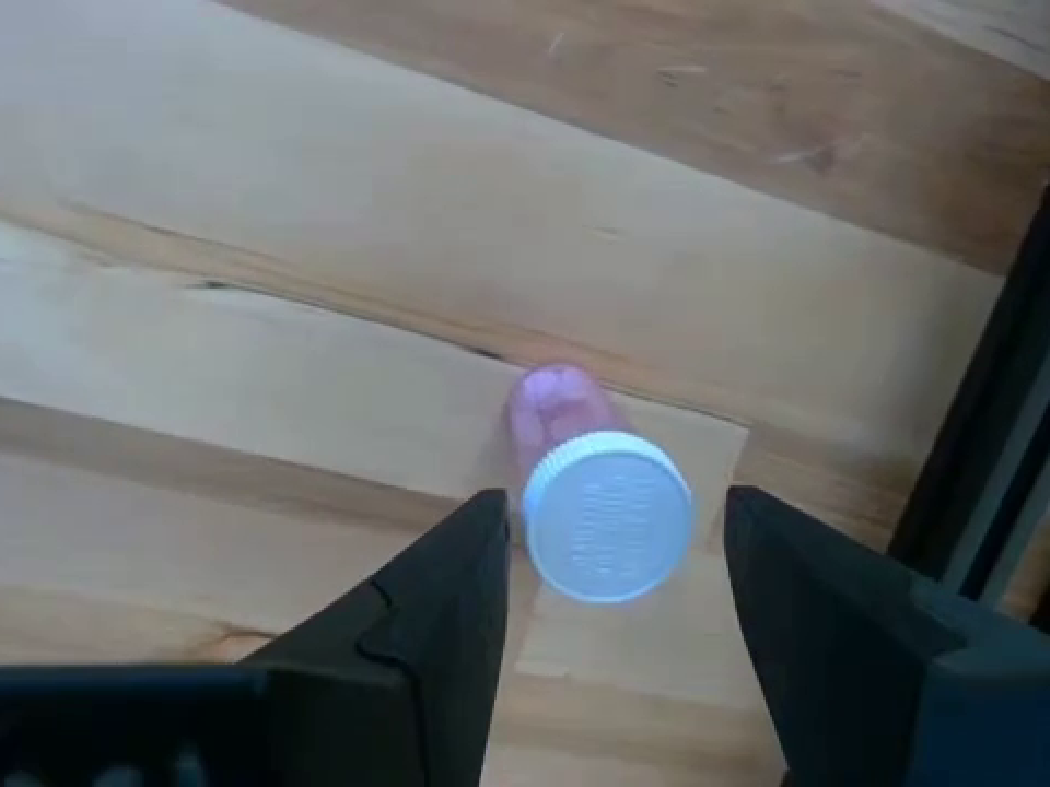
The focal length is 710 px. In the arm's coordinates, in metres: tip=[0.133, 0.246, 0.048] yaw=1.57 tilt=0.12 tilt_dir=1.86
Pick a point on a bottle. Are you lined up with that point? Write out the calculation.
Bottle: at (607, 495)
Going straight down, the gripper lands at: (630, 515)
Offset right in the image ≈ -0.004 m
Offset up in the image ≈ 0.007 m
Image right, in the arm's axes = (cos(yaw), sin(yaw)) = (cos(1.57), sin(1.57)) = (0.001, 1.000)
Image up, in the arm's axes = (-sin(yaw), cos(yaw)) = (-1.000, 0.001)
Move = offset right * image right + offset up * image up = -0.004 * (0.001, 1.000) + 0.007 * (-1.000, 0.001) = (-0.007, -0.004) m
Goal = tip + move = (0.133, 0.246) + (-0.007, -0.004) = (0.126, 0.242) m
Distance to move = sqrt((-0.007)^2 + (-0.004)^2) = 0.008 m
Lined up (within 0.02 m)? 0.008 < 0.02, so yes
